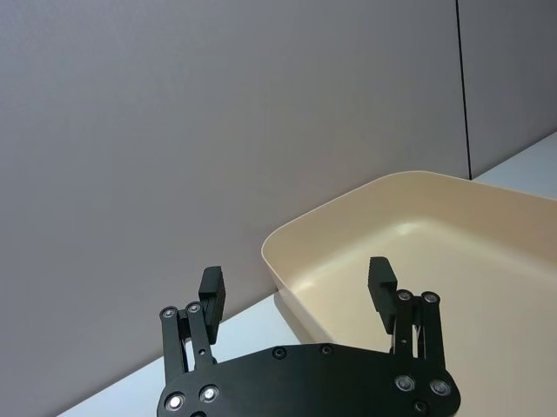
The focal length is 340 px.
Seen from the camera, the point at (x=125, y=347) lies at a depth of 0.36 m.
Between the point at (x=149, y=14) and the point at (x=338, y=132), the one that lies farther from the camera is the point at (x=338, y=132).
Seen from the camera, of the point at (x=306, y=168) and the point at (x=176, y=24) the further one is the point at (x=306, y=168).
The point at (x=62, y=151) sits 0.28 m from the camera.
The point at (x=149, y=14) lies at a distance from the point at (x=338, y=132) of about 0.24 m.
